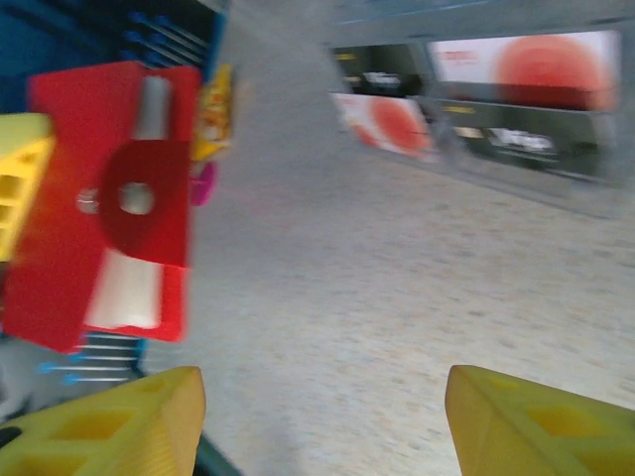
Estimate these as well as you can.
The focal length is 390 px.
> Report the depth difference of the spot at pixel column 300, row 279 with respect to the spot at pixel column 395, row 229. Reply in plain English.
In this image, the spot at pixel column 300, row 279 is behind the spot at pixel column 395, row 229 by roughly 7.5 centimetres.
> How much deeper does the spot at pixel column 241, row 93 sit in the image than the spot at pixel column 539, row 183? Reply in plain English.
The spot at pixel column 241, row 93 sits deeper in the scene than the spot at pixel column 539, row 183, by 35.8 centimetres.
> Please report the distance between the lens and the spot at pixel column 110, row 116. Reply in plain English.
The camera is separated from the spot at pixel column 110, row 116 by 14.0 centimetres.
> What's the as-the-crow-flies distance from the spot at pixel column 539, row 183 to the spot at pixel column 110, row 116? Reply in plain English.
As the crow flies, the spot at pixel column 539, row 183 to the spot at pixel column 110, row 116 is 21.3 centimetres.
> Can you tell how much farther the camera is from the spot at pixel column 296, row 263 than from the spot at pixel column 395, row 428? Reply in plain English.
The extra depth of the spot at pixel column 296, row 263 over the spot at pixel column 395, row 428 is 12.3 centimetres.
> Can you estimate how far the spot at pixel column 395, row 229 is from the spot at pixel column 296, row 263? Reply in plain English.
The 3D distance between the spot at pixel column 296, row 263 and the spot at pixel column 395, row 229 comes to 11.9 centimetres.
> In three-dimensional space, how far apart are the spot at pixel column 241, row 93 and the spot at pixel column 395, row 428? Reply in plain English.
A string stretched from the spot at pixel column 241, row 93 to the spot at pixel column 395, row 428 would measure 49.7 centimetres.
